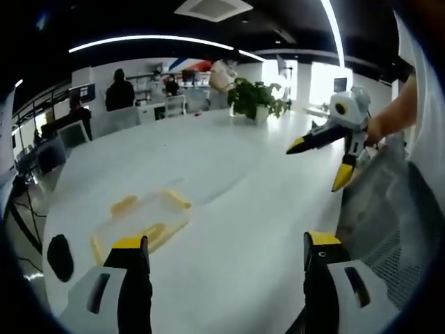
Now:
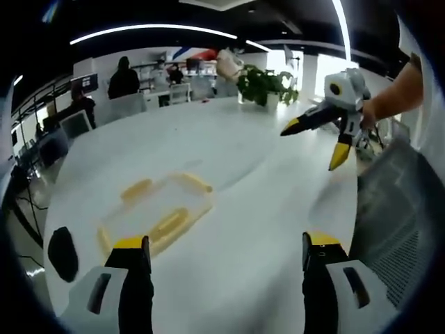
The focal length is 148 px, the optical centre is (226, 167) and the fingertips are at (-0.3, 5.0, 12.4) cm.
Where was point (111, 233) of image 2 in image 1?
[102, 242]
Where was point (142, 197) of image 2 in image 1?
[129, 211]
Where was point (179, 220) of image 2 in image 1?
[155, 234]
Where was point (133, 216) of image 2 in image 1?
[121, 228]
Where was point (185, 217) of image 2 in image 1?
[161, 231]
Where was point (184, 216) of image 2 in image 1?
[161, 230]
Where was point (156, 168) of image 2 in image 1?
[146, 183]
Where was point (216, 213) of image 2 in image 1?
[191, 228]
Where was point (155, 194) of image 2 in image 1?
[139, 209]
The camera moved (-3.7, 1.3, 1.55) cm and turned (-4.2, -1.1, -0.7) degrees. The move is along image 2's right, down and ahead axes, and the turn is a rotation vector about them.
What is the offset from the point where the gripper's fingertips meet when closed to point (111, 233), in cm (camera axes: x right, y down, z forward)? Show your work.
Match in image 1: (102, 242)
Lens distortion: too large to triangulate
Estimated depth ≈ 15.9 cm
Right of the camera ≈ -17.5 cm
Down from the camera ≈ 10.0 cm
Offset = (right, down, depth) - fingertips = (-17.5, 10.0, 15.9) - (-0.3, 5.0, 12.4) = (-17.2, 5.0, 3.5) cm
Would closing now pinch that exact spot? no
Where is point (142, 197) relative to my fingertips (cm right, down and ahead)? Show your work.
Match in image 1: (129, 211)
Lens distortion: too large to triangulate
Estimated depth ≈ 22.6 cm
Right of the camera ≈ -14.6 cm
Down from the camera ≈ 5.2 cm
Offset = (right, down, depth) - fingertips = (-14.6, 5.2, 22.6) - (-0.3, 5.0, 12.4) = (-14.3, 0.2, 10.2) cm
Would closing now pinch that exact spot? no
